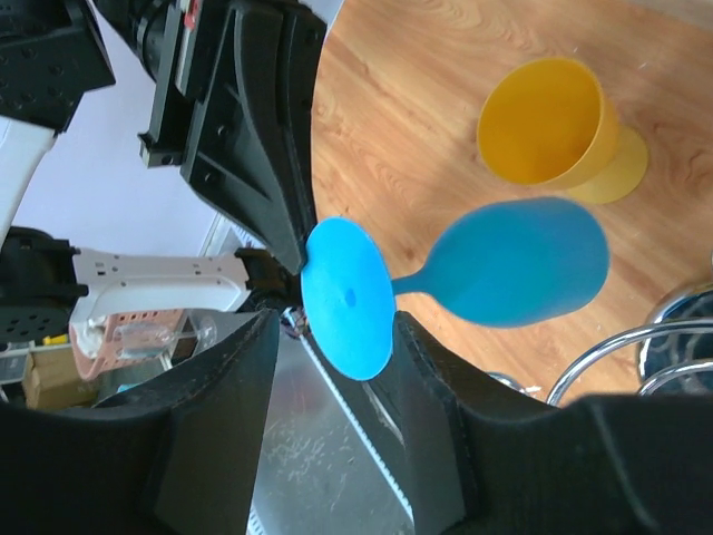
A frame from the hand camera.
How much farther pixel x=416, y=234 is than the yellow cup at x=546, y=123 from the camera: 20.9 cm.
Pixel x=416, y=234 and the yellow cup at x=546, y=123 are 23.4 cm apart.
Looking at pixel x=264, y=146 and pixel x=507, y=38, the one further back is pixel x=507, y=38.
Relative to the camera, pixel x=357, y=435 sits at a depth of 62.3 cm.
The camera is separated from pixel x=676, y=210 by 36.6 cm.
